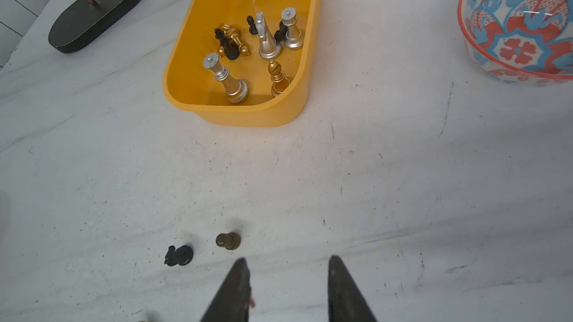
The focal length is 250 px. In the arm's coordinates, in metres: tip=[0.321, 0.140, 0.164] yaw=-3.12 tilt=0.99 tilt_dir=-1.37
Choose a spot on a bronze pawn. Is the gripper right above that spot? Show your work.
Bronze pawn: pixel (227, 241)
Going straight down, the gripper lands at: (331, 276)
Offset right in the picture ≈ -0.091 m
Offset up in the picture ≈ 0.026 m
Picture right, in the arm's axes = (cos(yaw), sin(yaw)) = (cos(-3.12), sin(-3.12)) = (-1.000, -0.022)
Picture up, in the arm's axes = (-sin(yaw), cos(yaw)) = (0.022, -1.000)
Move = offset right · picture right + offset up · picture up = -0.091 · (-1.000, -0.022) + 0.026 · (0.022, -1.000) = (0.092, -0.024) m
Target = tip + move = (0.321, 0.140) + (0.092, -0.024) = (0.413, 0.116) m
Distance to move = √(0.092² + (-0.024)²) = 0.095 m
Lined up (within 0.02 m)? 0.095 ≥ 0.02, so no
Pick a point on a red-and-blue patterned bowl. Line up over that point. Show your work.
Red-and-blue patterned bowl: pixel (558, 17)
Going straight down, the gripper lands at: (331, 276)
Offset right in the picture ≈ 0.225 m
Offset up in the picture ≈ 0.195 m
Picture right, in the arm's axes = (cos(yaw), sin(yaw)) = (cos(-3.12), sin(-3.12)) = (-1.000, -0.022)
Picture up, in the arm's axes = (-sin(yaw), cos(yaw)) = (0.022, -1.000)
Move = offset right · picture right + offset up · picture up = 0.225 · (-1.000, -0.022) + 0.195 · (0.022, -1.000) = (-0.221, -0.200) m
Target = tip + move = (0.321, 0.140) + (-0.221, -0.200) = (0.100, -0.060) m
Distance to move = √((-0.221)² + (-0.200)²) = 0.298 m
Lined up already (within 0.02 m)? 0.298 ≥ 0.02, so no
